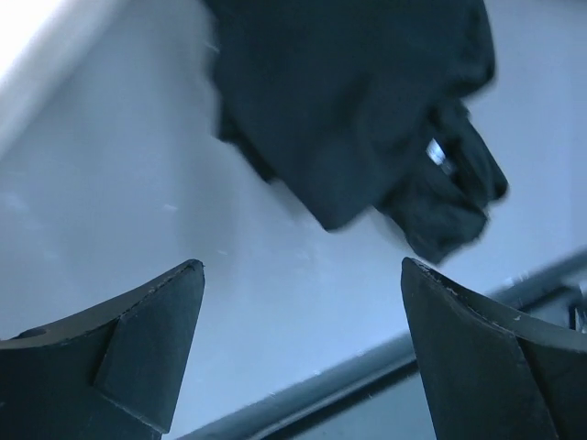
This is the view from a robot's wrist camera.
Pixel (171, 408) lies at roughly 11.3 centimeters from the camera.
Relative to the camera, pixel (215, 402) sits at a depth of 23.2 centimeters.
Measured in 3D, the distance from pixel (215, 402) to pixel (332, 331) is 9.1 centimeters.
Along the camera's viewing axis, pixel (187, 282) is 12.8 centimeters out.
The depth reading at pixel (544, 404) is 6.1 centimeters.
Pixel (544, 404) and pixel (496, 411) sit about 1.7 centimeters from each other.
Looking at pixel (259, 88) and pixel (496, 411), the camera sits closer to pixel (496, 411).
